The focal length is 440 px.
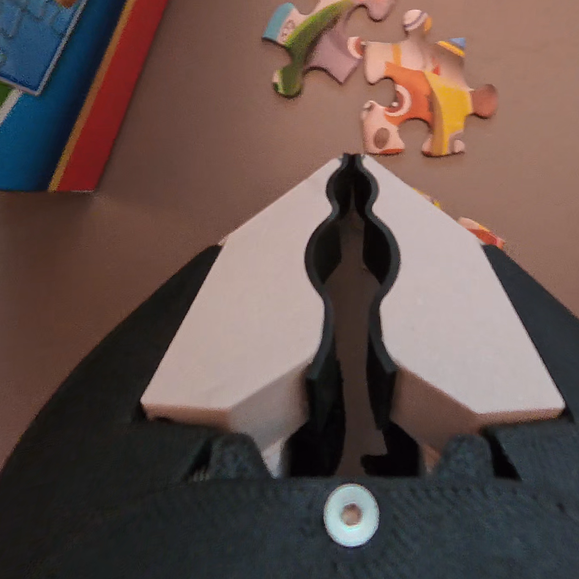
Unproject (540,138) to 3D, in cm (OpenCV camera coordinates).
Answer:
(8.5, -5.0, 13.1)

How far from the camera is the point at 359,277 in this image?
0.507 feet

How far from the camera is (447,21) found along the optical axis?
129 mm

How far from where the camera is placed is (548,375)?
0.066 meters

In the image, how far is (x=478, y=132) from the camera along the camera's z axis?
13.5 centimetres

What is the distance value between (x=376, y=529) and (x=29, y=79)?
0.127m

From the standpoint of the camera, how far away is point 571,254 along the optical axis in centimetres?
13.7

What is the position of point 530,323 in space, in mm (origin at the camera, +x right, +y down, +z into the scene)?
(42, 6, 74)

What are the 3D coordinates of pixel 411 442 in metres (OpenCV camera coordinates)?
(0.045, 0.051, 0.161)

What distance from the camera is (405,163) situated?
0.469ft

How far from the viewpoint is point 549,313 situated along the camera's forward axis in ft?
0.244

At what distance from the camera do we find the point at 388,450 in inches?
6.47

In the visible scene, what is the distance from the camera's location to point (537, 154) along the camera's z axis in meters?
0.132
